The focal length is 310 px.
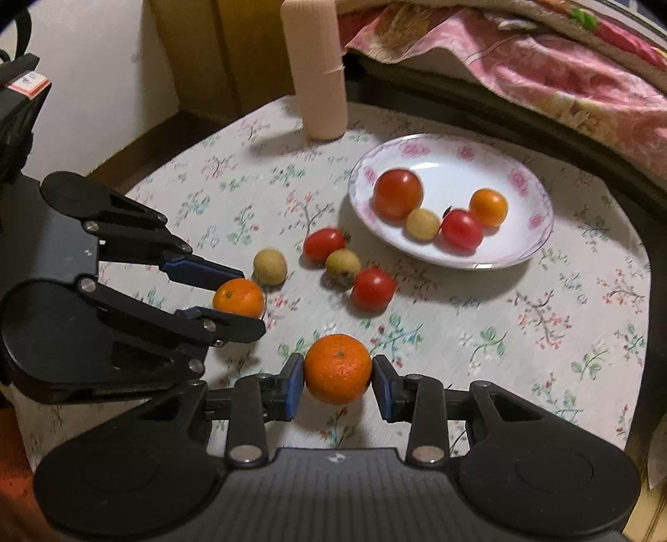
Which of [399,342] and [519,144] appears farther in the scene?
[519,144]

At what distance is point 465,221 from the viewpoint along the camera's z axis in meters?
0.218

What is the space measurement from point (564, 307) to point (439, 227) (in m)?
0.124

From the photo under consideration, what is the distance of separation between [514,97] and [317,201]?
227 millimetres

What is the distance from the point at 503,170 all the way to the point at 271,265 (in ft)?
0.799

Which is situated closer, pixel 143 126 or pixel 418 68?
pixel 418 68

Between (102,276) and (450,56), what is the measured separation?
446mm

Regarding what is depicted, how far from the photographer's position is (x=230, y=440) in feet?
0.200

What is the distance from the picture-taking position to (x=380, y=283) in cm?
20.8

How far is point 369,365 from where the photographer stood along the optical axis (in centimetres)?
13.7

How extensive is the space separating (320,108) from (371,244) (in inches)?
7.54

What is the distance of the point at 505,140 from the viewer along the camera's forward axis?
27.4cm

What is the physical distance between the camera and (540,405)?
0.162 metres

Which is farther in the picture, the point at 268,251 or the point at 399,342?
the point at 268,251

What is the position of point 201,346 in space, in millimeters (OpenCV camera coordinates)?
(-57, 24, 122)

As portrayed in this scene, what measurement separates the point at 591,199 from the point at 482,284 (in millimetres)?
172

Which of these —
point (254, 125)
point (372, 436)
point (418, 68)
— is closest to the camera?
point (372, 436)

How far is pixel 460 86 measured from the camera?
0.288 metres

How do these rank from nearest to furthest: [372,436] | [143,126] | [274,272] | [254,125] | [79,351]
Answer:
[79,351] < [372,436] < [274,272] < [254,125] < [143,126]

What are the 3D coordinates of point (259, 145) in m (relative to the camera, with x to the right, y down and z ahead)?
(-0.102, -0.189, 0.369)

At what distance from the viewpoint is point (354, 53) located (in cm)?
33.2

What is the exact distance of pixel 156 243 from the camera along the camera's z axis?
0.145 m

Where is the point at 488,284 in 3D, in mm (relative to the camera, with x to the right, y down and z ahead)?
(118, -3, 221)
